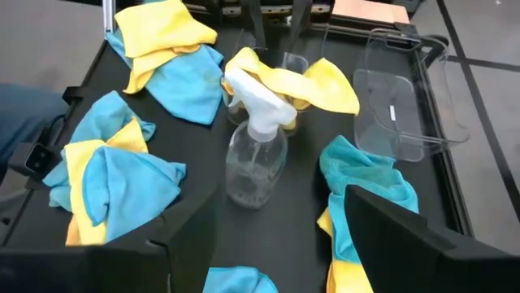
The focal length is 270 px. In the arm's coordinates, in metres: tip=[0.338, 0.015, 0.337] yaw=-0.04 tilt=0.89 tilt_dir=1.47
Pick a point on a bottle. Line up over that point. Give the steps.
Bottle: at (257, 151)
Going straight down, the gripper lands at: (253, 271)
Offset right in the picture ~ -0.004 m
Offset up in the picture ~ 0.111 m
Picture right, in the arm's axes = (cos(yaw), sin(yaw)) = (cos(-0.04), sin(-0.04)) = (0.999, -0.040)
Picture up, in the arm's axes = (-sin(yaw), cos(yaw)) = (0.040, 0.999)
Move = offset right * picture right + offset up * picture up = -0.004 * (0.999, -0.040) + 0.111 * (0.040, 0.999) = (0.000, 0.111) m
Target = tip + move = (0.338, 0.015) + (0.000, 0.111) = (0.338, 0.126) m
Length of the move = sqrt(0.000**2 + 0.111**2) = 0.111 m
Lined up before moving (within 0.02 m)? 0.111 >= 0.02, so no
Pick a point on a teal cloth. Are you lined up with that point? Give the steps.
Teal cloth: at (354, 167)
Going straight down, the gripper lands at: (253, 271)
Offset right in the picture ~ 0.176 m
Offset up in the picture ~ 0.169 m
Picture right, in the arm's axes = (cos(yaw), sin(yaw)) = (cos(-0.04), sin(-0.04)) = (0.999, -0.040)
Picture up, in the arm's axes = (-sin(yaw), cos(yaw)) = (0.040, 0.999)
Move = offset right * picture right + offset up * picture up = 0.176 * (0.999, -0.040) + 0.169 * (0.040, 0.999) = (0.183, 0.162) m
Target = tip + move = (0.338, 0.015) + (0.183, 0.162) = (0.521, 0.177) m
Length of the move = sqrt(0.183**2 + 0.162**2) = 0.244 m
Lined up (within 0.02 m)? 0.244 >= 0.02, so no
